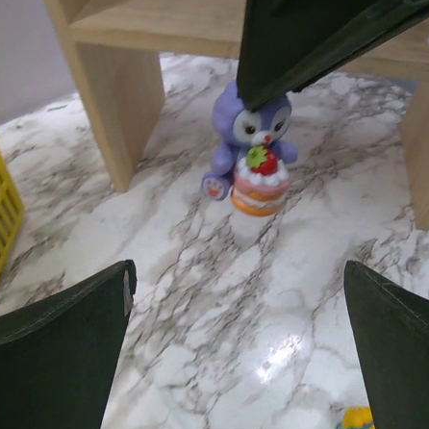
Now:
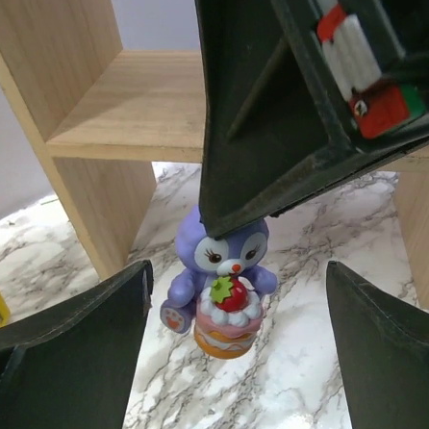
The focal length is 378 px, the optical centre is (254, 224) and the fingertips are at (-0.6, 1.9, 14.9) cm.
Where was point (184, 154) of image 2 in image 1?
[211, 47]
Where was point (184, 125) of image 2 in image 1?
[210, 19]
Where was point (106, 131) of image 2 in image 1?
[130, 19]
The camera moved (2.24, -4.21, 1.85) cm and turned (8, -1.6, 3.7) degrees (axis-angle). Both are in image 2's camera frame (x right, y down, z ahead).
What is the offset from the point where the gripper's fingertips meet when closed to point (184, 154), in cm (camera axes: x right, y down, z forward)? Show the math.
Match in image 1: (211, 47)
Lens distortion: small
With the camera's turn undone = (211, 47) rotated by (-8, 1.6, -3.7) degrees = (215, 111)
Shift in y = 111 - 154 = -43 px
Pixels from centre = 111 - 224 = -113 px
Depth = (focal length · move down - pixels from centre · move ahead) / shift = (378 · (-4.21) - (-113) · 1.85) / (-43) = (-1591.38 - (-209.05)) / (-43) = -1382.33 / (-43) = 32.1 cm
Right of the camera = (x - centre x) · depth / focal length = (184 - 254) · 32.1 / 378 = -5.9 cm
Down from the camera = (y - centre y) · depth / focal length = (154 - 224) · 32.1 / 378 = -5.9 cm
Offset = (right, down, depth) - fingertips = (-5.9, -5.9, 32.1) - (-0.6, 1.9, 14.9) = (-5.3, -7.8, 17.2) cm
Is that point where the fingertips would close? no
